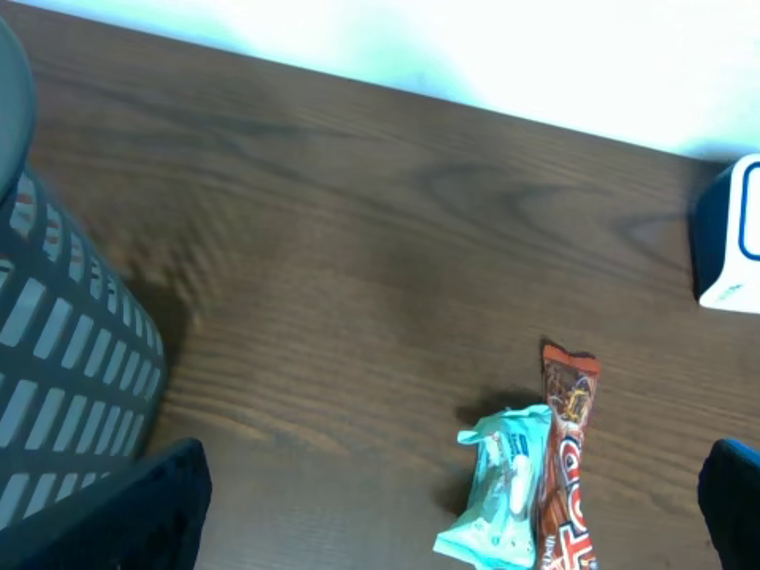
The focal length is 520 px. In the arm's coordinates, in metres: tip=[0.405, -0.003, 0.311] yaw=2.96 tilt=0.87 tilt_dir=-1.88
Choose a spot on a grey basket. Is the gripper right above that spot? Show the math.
Grey basket: pixel (54, 350)
Spot straight below the gripper: (385, 494)
Gap right in the picture ~ -0.157 m
Gap up in the picture ~ 0.053 m
Picture right, in the arm's axes = (cos(yaw), sin(yaw)) = (cos(2.96), sin(2.96)) = (-0.984, 0.181)
Picture up, in the arm's axes = (-sin(yaw), cos(yaw)) = (-0.181, -0.984)
Move = gap right * picture right + gap up * picture up = -0.157 * (-0.984, 0.181) + 0.053 * (-0.181, -0.984) = (0.145, -0.081) m
Goal = tip + move = (0.405, -0.003) + (0.145, -0.081) = (0.550, -0.084) m
Distance to move = sqrt(0.145**2 + (-0.081)**2) = 0.166 m
Lined up (within 0.02 m)? 0.166 >= 0.02, so no
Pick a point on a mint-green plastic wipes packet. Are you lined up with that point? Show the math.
Mint-green plastic wipes packet: pixel (490, 537)
Spot straight below the gripper: (385, 494)
Gap right in the picture ~ 0.070 m
Gap up in the picture ~ -0.027 m
Picture right, in the arm's axes = (cos(yaw), sin(yaw)) = (cos(2.96), sin(2.96)) = (-0.984, 0.181)
Picture up, in the arm's axes = (-sin(yaw), cos(yaw)) = (-0.181, -0.984)
Move = gap right * picture right + gap up * picture up = 0.070 * (-0.984, 0.181) + (-0.027) * (-0.181, -0.984) = (-0.064, 0.039) m
Goal = tip + move = (0.405, -0.003) + (-0.064, 0.039) = (0.341, 0.036) m
Distance to move = sqrt((-0.064)**2 + 0.039**2) = 0.075 m
Lined up (within 0.02 m)? 0.075 >= 0.02, so no
